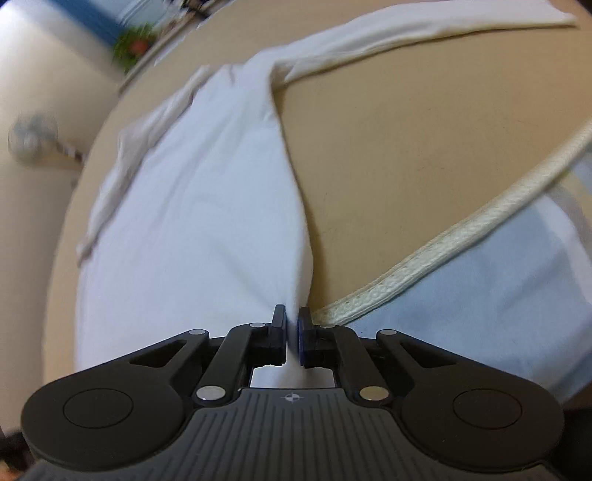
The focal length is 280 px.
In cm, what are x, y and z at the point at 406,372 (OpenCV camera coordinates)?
(2.8, 3.3, 6.6)

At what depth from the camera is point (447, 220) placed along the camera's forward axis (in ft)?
0.49

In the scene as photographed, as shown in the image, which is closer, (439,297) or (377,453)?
(377,453)

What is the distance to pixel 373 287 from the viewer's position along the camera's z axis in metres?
0.15

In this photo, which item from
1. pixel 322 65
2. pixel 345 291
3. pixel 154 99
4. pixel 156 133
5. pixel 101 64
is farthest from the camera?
pixel 101 64

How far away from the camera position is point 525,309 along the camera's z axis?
105mm

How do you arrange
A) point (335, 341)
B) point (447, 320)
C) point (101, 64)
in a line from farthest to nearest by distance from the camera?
1. point (101, 64)
2. point (447, 320)
3. point (335, 341)

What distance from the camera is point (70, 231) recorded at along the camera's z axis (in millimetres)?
638

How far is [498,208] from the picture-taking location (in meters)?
0.13

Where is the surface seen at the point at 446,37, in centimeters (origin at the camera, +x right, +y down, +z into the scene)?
(15.7, -22.8, 20.6)

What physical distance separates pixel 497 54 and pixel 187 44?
1177 millimetres

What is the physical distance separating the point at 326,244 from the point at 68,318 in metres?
0.56

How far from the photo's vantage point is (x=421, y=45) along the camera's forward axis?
0.22 m

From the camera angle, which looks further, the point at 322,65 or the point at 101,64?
the point at 101,64

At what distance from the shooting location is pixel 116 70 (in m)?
1.58

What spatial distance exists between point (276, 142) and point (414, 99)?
128 millimetres

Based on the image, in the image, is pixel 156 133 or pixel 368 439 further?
pixel 156 133

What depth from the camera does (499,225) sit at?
5.04 inches

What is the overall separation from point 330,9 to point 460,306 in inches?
20.95

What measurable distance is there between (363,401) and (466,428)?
25mm

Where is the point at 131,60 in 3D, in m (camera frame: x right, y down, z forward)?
(-1.378, -1.529, 1.579)

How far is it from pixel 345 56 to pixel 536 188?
0.23m

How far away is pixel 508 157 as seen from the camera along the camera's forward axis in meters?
0.14
